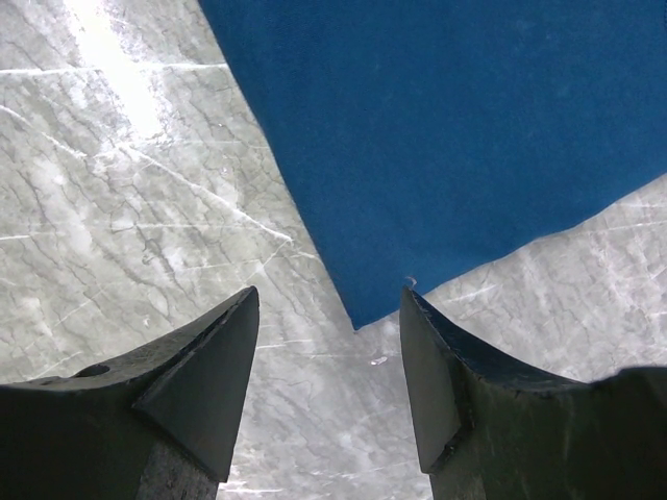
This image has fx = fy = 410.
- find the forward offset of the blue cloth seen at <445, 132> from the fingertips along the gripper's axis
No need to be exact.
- Approximately 9 cm
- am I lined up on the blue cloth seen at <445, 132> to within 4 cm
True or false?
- False
